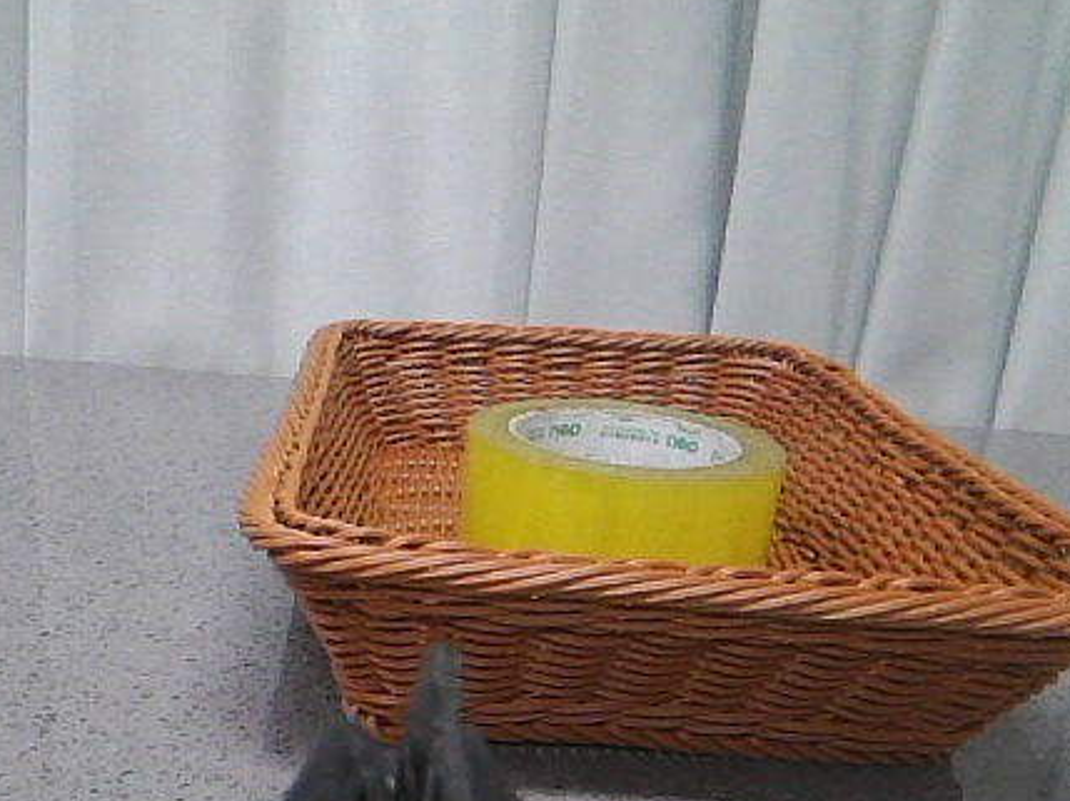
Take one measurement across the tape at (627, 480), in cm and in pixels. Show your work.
Real span ≈ 10.6 cm
Opposite edges: (462, 467), (780, 494)
Apparent span = √((780 - 462)² + (494 - 467)²) = 319 px
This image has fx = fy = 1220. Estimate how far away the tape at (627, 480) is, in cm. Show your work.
Depth = focal length × real span / apparent span = 1220 × 10.6 / 319 = 40.5 cm
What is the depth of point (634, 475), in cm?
38.3
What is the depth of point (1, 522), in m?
0.49
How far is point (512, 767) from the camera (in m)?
0.33
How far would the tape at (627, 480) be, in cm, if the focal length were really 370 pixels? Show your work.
Depth = focal length × real span / apparent span = 370 × 10.6 / 319 = 12.3 cm
